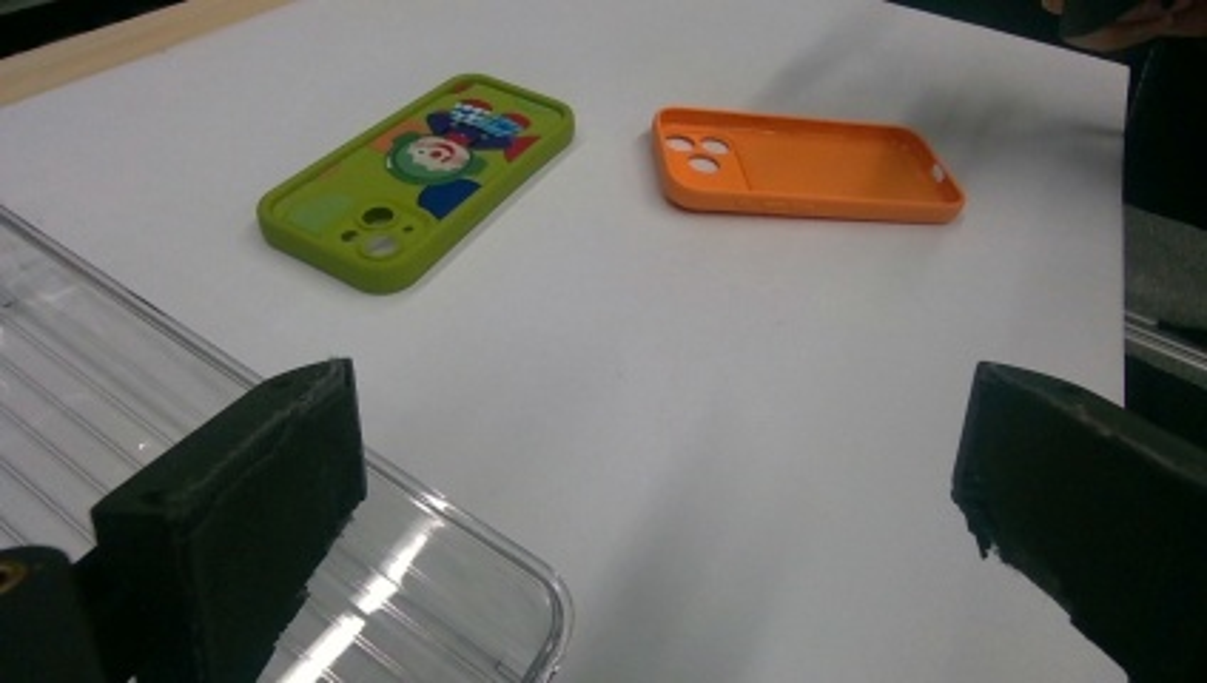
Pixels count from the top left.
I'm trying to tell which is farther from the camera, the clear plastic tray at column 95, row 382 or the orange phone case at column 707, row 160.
The orange phone case
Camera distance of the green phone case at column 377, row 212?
25.7 cm
